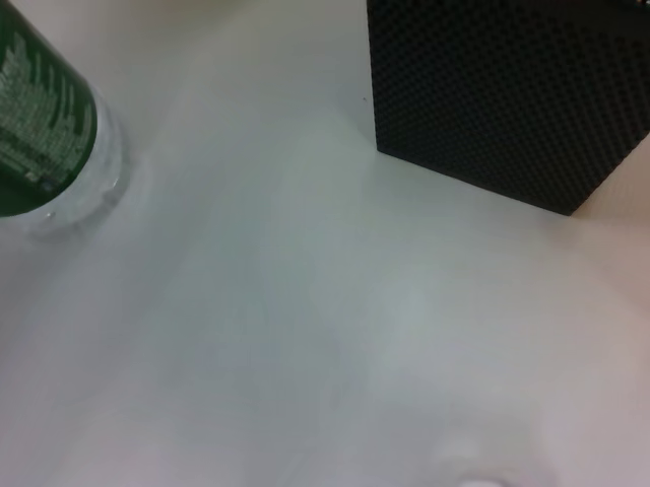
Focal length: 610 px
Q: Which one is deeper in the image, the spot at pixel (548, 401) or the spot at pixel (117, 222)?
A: The spot at pixel (117, 222)
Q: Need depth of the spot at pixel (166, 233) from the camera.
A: 222 millimeters
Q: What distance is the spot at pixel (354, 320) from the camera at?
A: 207 millimeters
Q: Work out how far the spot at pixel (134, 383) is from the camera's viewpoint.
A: 209 millimeters
